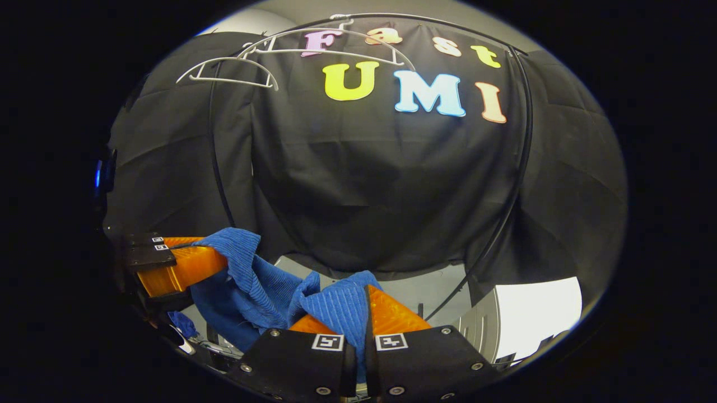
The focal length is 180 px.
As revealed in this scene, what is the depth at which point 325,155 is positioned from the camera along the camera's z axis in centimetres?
83.8

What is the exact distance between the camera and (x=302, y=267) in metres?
1.100

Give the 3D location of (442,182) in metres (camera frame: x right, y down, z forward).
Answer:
(0.420, -0.136, 0.834)

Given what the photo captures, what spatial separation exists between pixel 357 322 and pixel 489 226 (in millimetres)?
1178

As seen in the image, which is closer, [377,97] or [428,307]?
[377,97]

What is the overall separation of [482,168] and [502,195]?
25.3 centimetres

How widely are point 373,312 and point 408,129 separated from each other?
32.74 inches

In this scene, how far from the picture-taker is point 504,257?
810 millimetres

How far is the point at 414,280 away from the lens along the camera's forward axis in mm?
1067

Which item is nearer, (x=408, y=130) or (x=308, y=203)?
(x=408, y=130)

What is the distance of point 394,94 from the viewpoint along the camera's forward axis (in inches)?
27.17

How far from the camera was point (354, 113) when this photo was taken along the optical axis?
75.1 cm

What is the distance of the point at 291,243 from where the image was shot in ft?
3.600

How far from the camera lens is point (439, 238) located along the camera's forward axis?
1.003m

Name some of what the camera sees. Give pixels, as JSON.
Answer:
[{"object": "rail", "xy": [424, 18]}]

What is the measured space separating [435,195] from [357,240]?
519mm

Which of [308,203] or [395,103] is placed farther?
[308,203]

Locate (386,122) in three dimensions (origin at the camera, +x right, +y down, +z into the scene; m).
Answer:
(0.122, -0.437, 0.746)
